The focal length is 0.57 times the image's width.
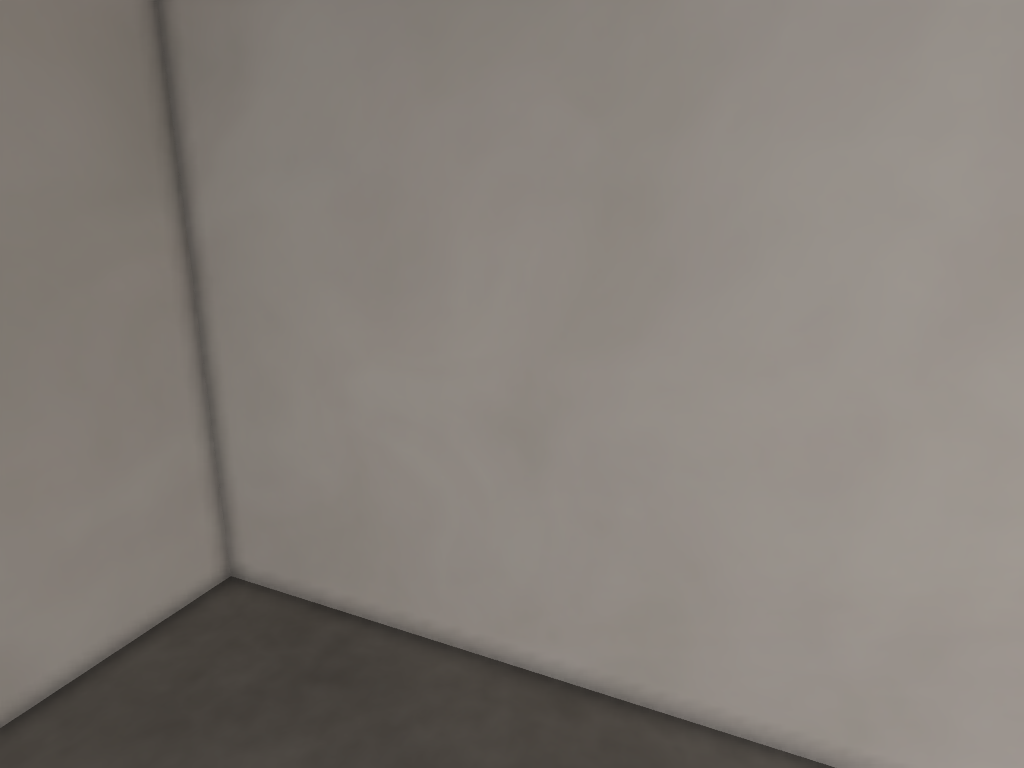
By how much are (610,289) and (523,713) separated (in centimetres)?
61.9

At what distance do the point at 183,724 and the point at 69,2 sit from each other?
3.285ft

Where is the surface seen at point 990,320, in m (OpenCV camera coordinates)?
(0.487, -0.065, 0.612)

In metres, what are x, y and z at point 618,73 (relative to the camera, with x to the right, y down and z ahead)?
(0.122, -0.357, 0.690)

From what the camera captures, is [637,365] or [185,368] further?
[185,368]

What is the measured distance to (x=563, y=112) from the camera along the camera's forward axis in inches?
28.53

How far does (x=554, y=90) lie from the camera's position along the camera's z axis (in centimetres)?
72.2

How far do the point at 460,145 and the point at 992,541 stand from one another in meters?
0.778

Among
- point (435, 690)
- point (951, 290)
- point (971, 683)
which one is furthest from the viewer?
point (435, 690)

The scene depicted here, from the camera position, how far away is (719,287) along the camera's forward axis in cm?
70.5

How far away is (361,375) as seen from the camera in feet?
3.088

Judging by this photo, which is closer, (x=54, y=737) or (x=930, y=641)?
(x=930, y=641)

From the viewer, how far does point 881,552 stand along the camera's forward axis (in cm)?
70.8

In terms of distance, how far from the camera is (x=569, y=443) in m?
0.830

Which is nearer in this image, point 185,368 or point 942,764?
point 942,764

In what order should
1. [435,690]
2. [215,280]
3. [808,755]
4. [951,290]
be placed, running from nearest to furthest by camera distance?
[951,290] < [808,755] < [435,690] < [215,280]

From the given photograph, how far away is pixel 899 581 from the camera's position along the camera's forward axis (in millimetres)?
708

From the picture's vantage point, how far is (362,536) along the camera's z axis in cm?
102.6

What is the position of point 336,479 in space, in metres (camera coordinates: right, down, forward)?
(-0.297, 0.162, 1.016)

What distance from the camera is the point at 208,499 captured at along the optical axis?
1.118m

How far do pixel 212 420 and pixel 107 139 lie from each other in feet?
1.577

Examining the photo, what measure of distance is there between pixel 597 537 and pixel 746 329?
352 millimetres

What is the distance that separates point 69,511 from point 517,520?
662 millimetres
